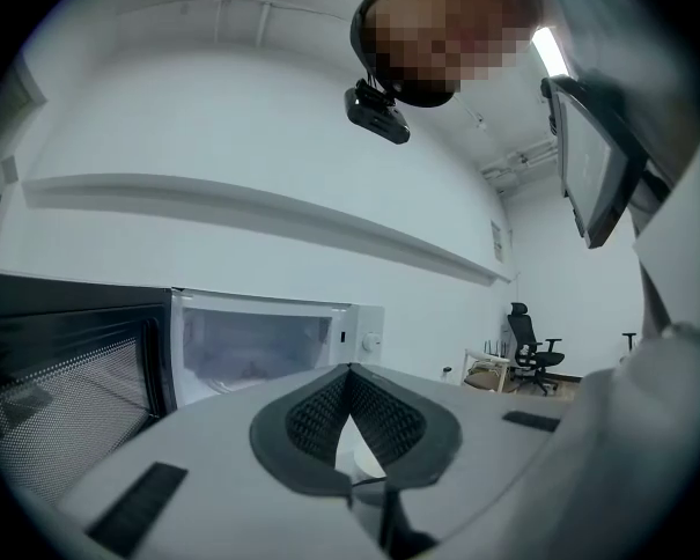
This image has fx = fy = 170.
Point x=325, y=150 is at a depth of 83 cm.
Point x=371, y=355 appears at a camera distance of 36 cm.
In this image, the depth of point x=400, y=148 is roughly 111 cm.
Point x=365, y=196 lies at a distance from point x=325, y=150 of about 34 cm.
